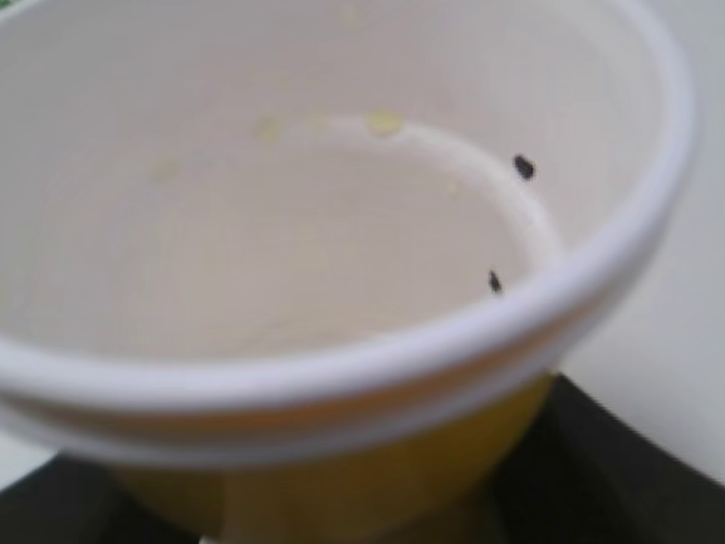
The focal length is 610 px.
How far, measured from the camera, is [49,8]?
67 millimetres

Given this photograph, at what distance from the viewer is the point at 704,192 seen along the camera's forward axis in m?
0.141

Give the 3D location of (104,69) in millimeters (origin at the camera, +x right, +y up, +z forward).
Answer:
(-30, 24, 72)

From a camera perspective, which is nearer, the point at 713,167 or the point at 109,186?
the point at 109,186

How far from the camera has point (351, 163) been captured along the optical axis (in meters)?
0.091

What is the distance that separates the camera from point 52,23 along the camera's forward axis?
6.7 centimetres

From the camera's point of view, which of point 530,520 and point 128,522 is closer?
point 128,522

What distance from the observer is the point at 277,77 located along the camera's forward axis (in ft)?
0.271

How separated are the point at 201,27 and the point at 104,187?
2.3 cm

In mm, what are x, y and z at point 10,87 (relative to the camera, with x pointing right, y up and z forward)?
(-37, 19, 65)

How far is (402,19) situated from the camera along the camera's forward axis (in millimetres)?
77

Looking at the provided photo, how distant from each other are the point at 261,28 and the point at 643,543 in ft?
0.238

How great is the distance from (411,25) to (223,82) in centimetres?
2.6

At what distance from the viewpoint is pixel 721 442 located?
0.342 ft

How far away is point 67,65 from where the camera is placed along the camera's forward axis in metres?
0.069

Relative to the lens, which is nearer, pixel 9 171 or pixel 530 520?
pixel 9 171

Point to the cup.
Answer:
[308, 207]

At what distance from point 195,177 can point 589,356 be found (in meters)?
0.080
